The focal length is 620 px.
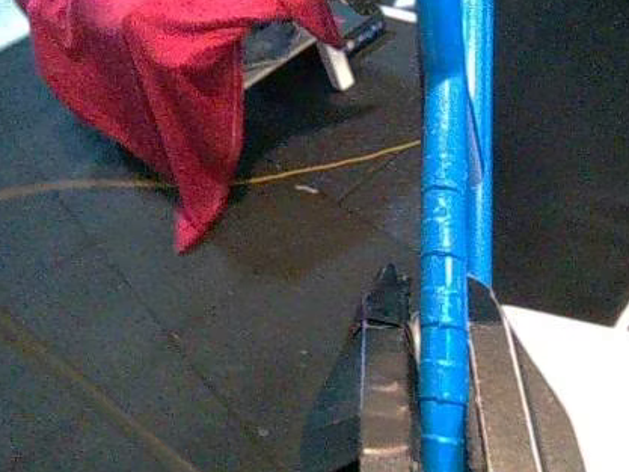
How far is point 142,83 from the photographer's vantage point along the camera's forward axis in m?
1.16

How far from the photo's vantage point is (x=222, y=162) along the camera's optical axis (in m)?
1.23

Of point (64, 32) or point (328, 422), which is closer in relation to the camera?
point (328, 422)

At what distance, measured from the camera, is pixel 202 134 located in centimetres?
118.9

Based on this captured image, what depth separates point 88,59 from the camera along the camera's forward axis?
4.468 feet

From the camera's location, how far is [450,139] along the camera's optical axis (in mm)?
83

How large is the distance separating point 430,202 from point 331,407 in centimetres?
3.1

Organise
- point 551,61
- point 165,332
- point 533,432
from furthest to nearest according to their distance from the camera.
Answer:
1. point 165,332
2. point 551,61
3. point 533,432

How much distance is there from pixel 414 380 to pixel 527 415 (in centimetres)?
1.4

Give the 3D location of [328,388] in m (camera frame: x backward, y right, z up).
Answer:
(-0.083, 0.002, -0.020)

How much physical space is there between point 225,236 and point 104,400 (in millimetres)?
728

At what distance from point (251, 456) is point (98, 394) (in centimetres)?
44.5

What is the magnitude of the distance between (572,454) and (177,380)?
105.9 cm

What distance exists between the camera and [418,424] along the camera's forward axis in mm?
71

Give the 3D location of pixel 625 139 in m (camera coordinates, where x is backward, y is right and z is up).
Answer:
(-0.355, 0.192, 0.060)

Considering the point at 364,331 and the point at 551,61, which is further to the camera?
the point at 551,61

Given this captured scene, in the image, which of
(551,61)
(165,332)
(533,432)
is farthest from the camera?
(165,332)

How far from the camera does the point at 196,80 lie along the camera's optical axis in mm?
1125

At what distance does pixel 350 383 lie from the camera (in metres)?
0.07

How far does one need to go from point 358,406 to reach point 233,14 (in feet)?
3.73

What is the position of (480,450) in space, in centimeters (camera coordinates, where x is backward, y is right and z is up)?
(-6.9, 1.9, -2.4)

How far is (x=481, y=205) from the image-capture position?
0.11 m

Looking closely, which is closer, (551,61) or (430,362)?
(430,362)
